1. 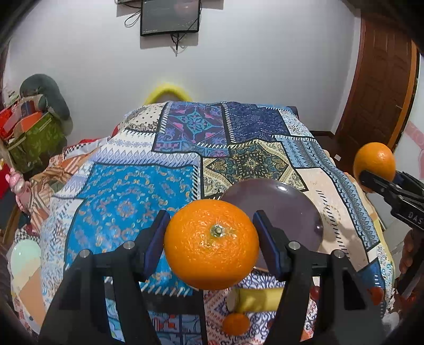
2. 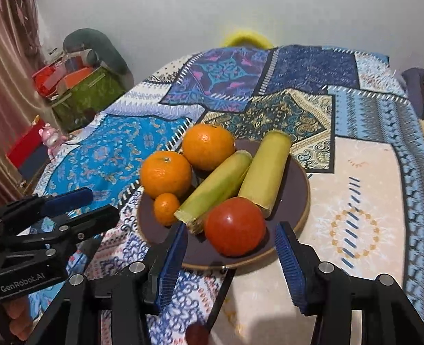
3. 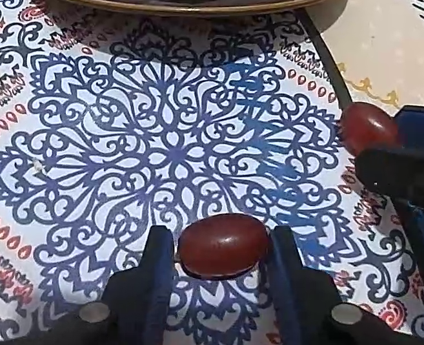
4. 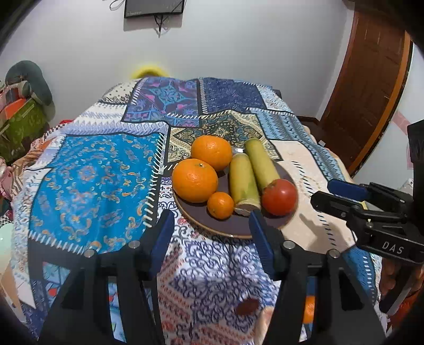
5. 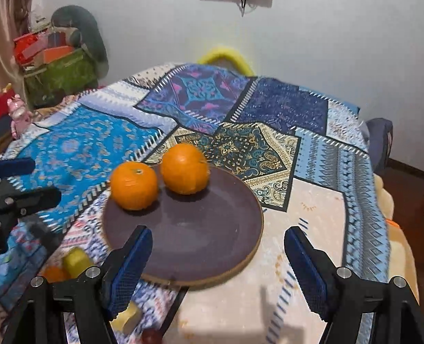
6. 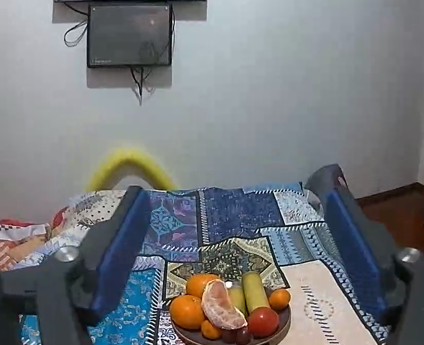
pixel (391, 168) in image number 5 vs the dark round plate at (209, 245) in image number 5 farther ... pixel (391, 168) in image number 5
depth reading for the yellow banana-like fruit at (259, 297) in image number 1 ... 0.149 m
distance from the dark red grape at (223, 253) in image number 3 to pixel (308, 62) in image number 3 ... 0.101 m
